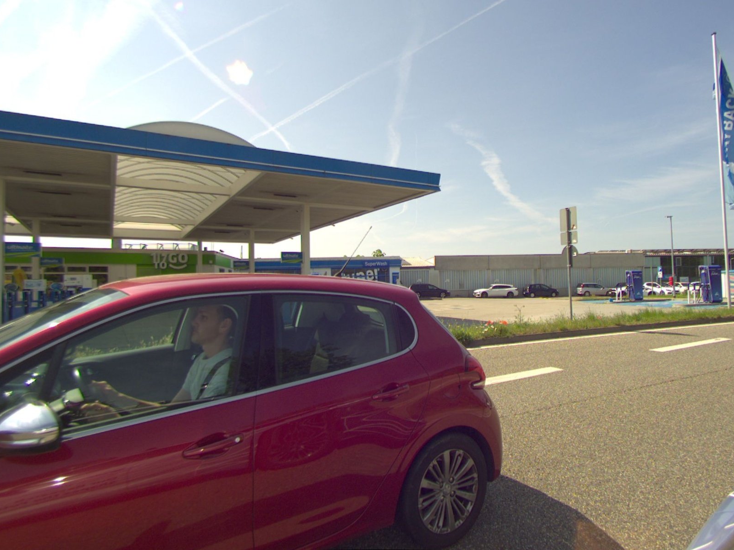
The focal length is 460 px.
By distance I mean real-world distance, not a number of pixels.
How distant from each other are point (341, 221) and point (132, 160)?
1240 cm

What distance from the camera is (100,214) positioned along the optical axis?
22.0 metres

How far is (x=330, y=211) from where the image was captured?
2276 centimetres

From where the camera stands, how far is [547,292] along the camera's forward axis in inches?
1906

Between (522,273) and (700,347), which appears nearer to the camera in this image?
(700,347)

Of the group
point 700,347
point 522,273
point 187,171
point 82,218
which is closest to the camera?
point 700,347

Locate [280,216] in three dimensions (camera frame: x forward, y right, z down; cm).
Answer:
(2369, -445, -295)

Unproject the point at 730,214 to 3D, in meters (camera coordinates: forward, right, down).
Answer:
(16.17, 13.18, -2.13)

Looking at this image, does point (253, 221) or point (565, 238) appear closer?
point (565, 238)

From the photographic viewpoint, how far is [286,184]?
1662cm

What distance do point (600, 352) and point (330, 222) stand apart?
1941cm

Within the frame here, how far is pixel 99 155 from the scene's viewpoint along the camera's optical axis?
42.3 feet

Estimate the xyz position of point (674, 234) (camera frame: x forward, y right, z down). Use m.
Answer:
(34.25, 23.55, -2.99)

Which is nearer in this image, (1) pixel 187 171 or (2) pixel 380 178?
(2) pixel 380 178

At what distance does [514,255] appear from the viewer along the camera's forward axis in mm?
50784

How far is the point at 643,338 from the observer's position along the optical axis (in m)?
9.93

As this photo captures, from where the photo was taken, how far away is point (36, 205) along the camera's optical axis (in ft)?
64.7

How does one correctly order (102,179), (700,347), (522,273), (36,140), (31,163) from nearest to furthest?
(700,347), (36,140), (31,163), (102,179), (522,273)

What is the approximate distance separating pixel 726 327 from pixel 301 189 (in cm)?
1403

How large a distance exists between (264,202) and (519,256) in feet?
124

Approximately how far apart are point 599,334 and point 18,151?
15589 millimetres

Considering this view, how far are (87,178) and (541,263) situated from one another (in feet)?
151

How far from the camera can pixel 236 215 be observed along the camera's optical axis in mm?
23161
